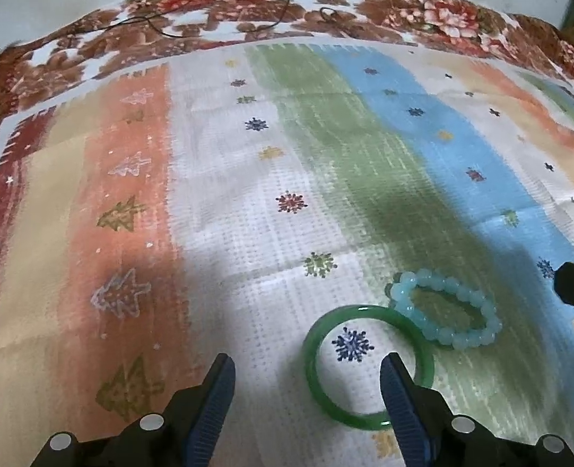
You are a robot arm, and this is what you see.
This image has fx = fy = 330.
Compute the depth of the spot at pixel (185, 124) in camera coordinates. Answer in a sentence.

Looking through the camera, the spot at pixel (185, 124) is about 32.1 cm away.

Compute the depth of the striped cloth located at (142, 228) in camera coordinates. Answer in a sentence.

Looking through the camera, the striped cloth located at (142, 228) is about 23.0 cm away.

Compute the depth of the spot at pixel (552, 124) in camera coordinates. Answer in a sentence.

Looking through the camera, the spot at pixel (552, 124) is about 41.3 cm away.

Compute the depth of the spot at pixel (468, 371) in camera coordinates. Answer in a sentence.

Looking through the camera, the spot at pixel (468, 371) is about 16.5 cm away.

